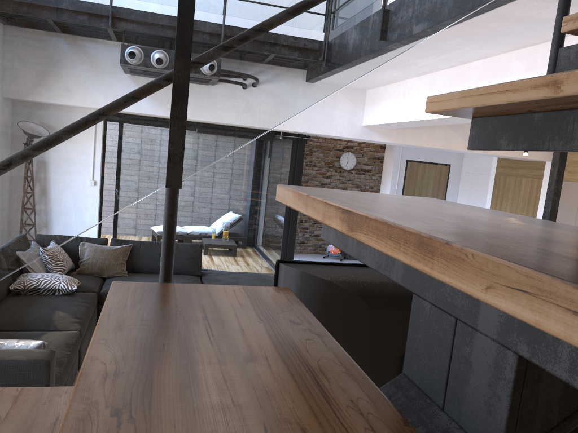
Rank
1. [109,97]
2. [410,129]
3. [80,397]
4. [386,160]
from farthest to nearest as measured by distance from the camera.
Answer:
[386,160] → [410,129] → [109,97] → [80,397]

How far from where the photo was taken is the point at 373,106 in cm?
614

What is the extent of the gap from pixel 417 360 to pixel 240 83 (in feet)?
1.90

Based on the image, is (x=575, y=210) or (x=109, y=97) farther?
(x=575, y=210)

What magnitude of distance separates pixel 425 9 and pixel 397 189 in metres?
9.35

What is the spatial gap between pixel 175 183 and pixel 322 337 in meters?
0.40

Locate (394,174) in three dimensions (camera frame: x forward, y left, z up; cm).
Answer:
(1004, -212, 100)

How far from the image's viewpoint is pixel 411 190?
1017cm

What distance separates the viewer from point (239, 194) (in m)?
6.95

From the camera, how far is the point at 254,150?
6.87 metres

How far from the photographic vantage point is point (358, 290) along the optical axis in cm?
93

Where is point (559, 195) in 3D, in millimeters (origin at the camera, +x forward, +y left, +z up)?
(5398, -2913, 305)

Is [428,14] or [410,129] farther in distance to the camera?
[410,129]

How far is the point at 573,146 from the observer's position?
2.26 ft

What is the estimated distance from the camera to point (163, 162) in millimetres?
882

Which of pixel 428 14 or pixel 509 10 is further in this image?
pixel 509 10

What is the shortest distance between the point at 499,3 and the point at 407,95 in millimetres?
2580

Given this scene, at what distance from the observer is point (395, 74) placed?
201 inches

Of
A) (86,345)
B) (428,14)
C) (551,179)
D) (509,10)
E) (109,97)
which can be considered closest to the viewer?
(109,97)

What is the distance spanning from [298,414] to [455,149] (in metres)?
6.84

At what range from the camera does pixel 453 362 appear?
0.48 meters

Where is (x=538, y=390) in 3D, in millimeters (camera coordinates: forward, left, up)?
(406, -203, -136)

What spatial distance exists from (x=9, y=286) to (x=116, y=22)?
395 cm
